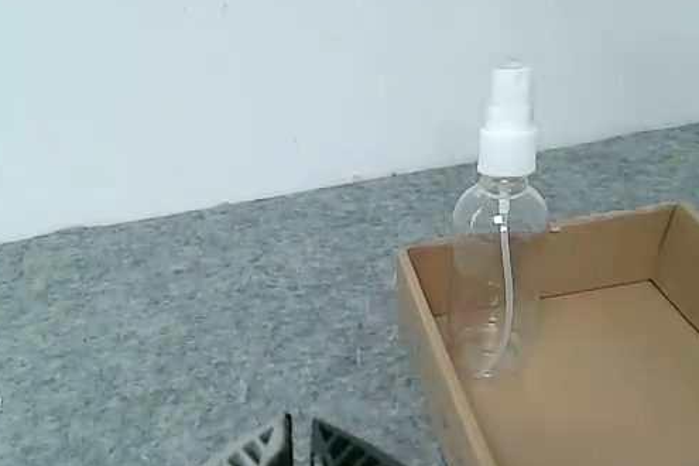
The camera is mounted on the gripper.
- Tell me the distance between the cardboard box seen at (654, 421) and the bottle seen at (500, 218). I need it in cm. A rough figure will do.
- Approx. 15 centimetres
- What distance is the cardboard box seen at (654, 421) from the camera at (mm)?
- Approx. 359 millimetres
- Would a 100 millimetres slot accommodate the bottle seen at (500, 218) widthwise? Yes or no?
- Yes
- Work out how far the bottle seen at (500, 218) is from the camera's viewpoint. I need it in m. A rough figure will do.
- Approx. 0.32 metres
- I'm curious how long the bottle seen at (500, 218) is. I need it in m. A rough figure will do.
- Approx. 0.18 metres
